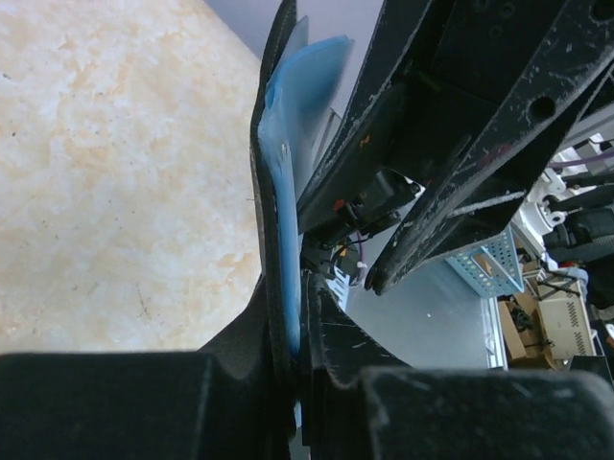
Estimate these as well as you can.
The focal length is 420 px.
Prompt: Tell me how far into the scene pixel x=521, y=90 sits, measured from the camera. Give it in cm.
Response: 14.0

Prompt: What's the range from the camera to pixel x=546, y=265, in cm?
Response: 308.6

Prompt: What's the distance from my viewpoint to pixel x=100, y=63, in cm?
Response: 43.2

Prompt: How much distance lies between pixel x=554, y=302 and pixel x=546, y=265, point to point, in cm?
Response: 39.0

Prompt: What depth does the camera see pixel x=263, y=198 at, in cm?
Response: 10.9

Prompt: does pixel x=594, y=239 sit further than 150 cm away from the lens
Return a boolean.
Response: true

